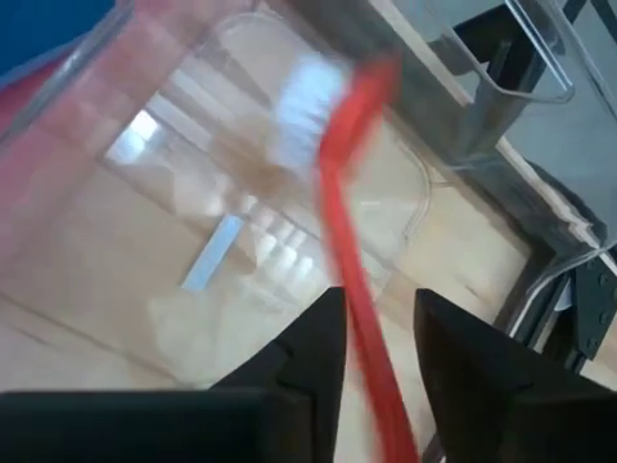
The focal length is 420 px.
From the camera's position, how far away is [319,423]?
0.210 ft

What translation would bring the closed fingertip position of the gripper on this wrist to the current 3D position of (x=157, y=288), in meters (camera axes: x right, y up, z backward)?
(-0.086, -0.006, -0.082)

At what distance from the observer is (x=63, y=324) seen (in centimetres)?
17.7

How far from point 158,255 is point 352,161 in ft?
0.346

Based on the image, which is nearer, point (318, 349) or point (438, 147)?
point (318, 349)

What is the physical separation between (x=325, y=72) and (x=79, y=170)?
12.0 centimetres

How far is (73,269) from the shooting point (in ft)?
0.581

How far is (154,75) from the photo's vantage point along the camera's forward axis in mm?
181

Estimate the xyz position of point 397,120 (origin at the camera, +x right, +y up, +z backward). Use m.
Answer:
(0.050, 0.061, -0.226)

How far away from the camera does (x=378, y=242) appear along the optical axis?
0.229 m

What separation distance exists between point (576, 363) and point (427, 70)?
23.1 centimetres

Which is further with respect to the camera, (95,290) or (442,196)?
(442,196)

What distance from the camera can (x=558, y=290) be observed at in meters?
0.260

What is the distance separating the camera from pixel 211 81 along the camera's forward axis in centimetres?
19.0

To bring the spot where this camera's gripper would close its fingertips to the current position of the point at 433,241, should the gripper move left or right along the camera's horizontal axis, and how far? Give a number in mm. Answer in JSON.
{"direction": "right", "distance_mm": 55}

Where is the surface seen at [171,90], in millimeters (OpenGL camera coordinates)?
(-58, 61, -184)

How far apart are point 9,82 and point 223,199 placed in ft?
0.288

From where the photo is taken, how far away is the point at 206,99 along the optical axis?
0.190 meters

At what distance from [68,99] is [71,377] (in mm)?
113

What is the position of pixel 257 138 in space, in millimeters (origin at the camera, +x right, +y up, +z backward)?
(-23, 44, -200)

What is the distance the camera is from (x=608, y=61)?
1.516 meters

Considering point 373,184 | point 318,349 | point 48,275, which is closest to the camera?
point 318,349

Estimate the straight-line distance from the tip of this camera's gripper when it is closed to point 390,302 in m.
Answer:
0.131

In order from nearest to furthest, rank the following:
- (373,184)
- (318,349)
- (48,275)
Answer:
(318,349)
(48,275)
(373,184)

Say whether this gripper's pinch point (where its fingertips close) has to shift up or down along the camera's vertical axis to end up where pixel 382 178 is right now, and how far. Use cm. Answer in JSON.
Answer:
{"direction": "up", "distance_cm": 4.8}

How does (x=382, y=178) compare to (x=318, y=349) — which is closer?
(x=318, y=349)

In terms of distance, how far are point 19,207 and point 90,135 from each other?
3.8 cm
